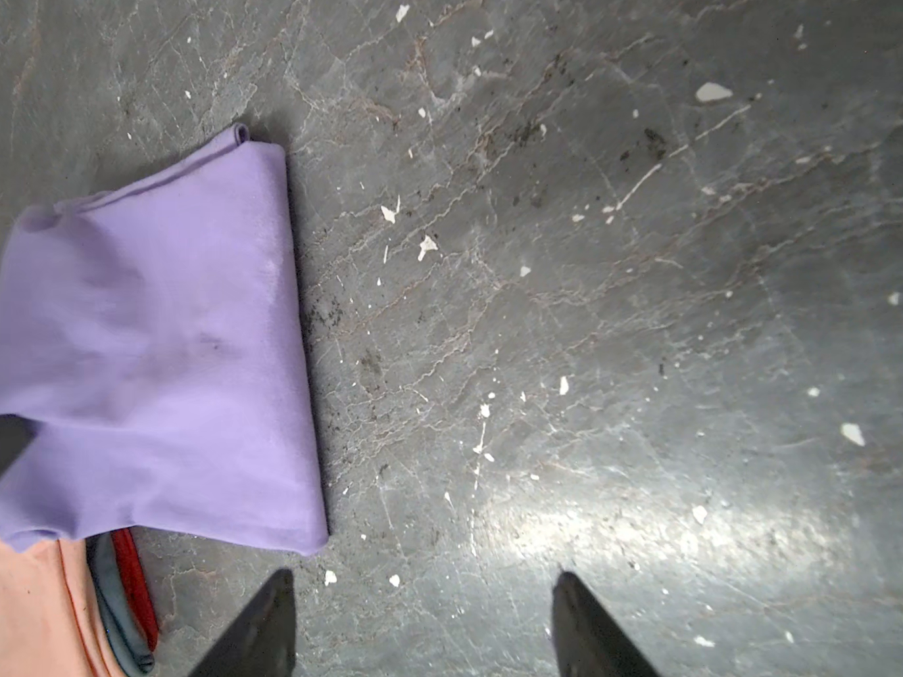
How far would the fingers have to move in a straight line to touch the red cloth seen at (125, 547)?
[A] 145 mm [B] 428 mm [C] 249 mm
B
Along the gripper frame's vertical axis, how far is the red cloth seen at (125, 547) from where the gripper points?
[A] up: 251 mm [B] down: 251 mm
B
